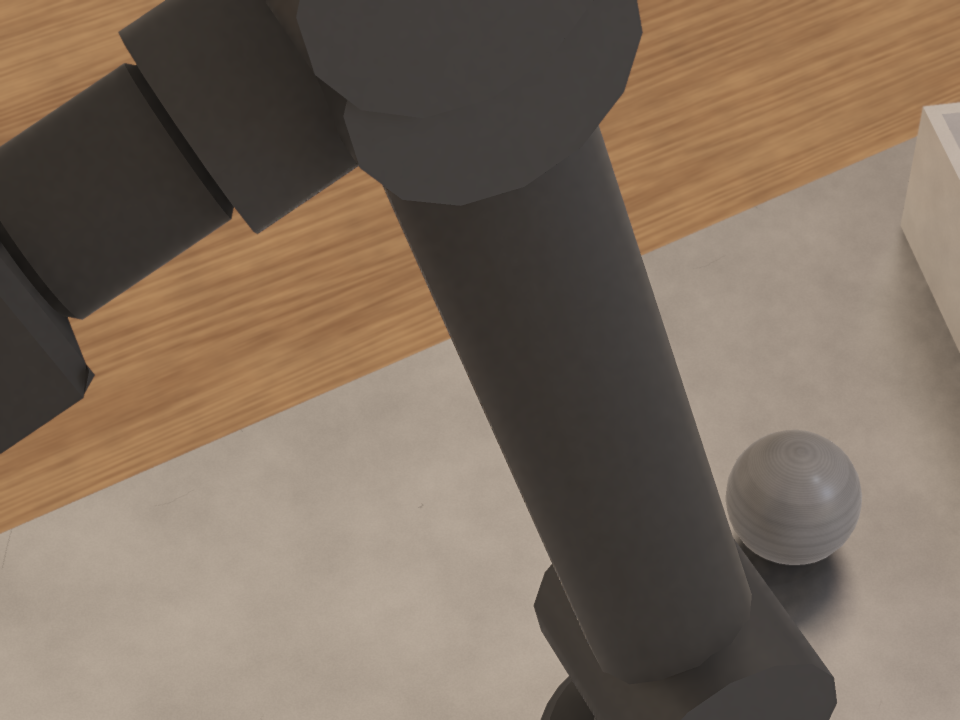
Point [776, 572] is it farther from camera than point [220, 37]?
yes
Point [151, 283] is it farther from camera than the ball located at [793, 497]?
yes
Straight-line distance, point [307, 426] to the ball located at [793, 497]?
9.0 in
Distance of point [481, 557] from camera < 50 in?
yes
how far away is point [307, 426] from the camera in this shot
40.7 in
